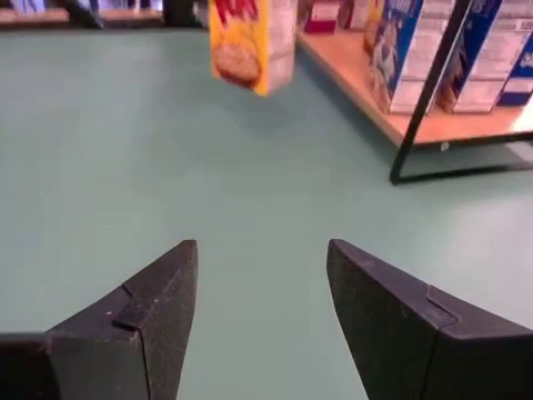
What's the horizontal offset of the thin black post near <435, 82> from the tool tip in this view? Answer in a sentence.
=> My estimate is 13.3 centimeters to the right.
Along the approach direction, how far must the gripper still advance to reach the thin black post near <435, 82>? Tell me briefly.
=> Estimated 18.1 centimeters.
In the wrist cam, what up/down offset separates the end effector's pointing axis from the thin black post near <435, 82>? Answer in a sentence.
=> You need 4.3 centimeters up.
